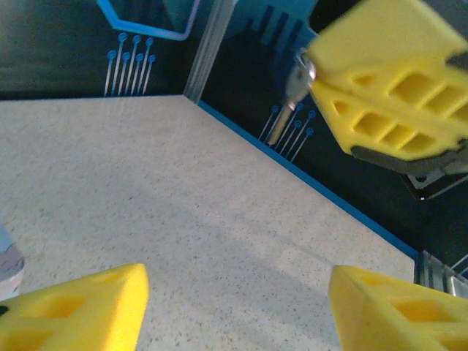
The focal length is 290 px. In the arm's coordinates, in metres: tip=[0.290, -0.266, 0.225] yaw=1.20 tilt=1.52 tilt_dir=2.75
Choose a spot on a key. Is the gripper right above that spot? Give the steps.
Key: at (303, 74)
Where the gripper would land: below the image
Gap right in the image ≈ -0.004 m
Gap up in the image ≈ 0.030 m
Image right, in the arm's axes = (cos(yaw), sin(yaw)) = (cos(1.20), sin(1.20)) = (0.362, 0.932)
Image up, in the arm's axes = (-sin(yaw), cos(yaw)) = (-0.932, 0.362)
Move = gap right × image right + gap up × image up = -0.004 × (0.362, 0.932) + 0.030 × (-0.932, 0.362) = (-0.029, 0.007) m
Goal = tip + move = (0.290, -0.266) + (-0.029, 0.007) = (0.261, -0.259) m
Length of the move = √((-0.029)² + 0.007²) = 0.030 m
Lined up (within 0.02 m)? 0.030 ≥ 0.02, so no
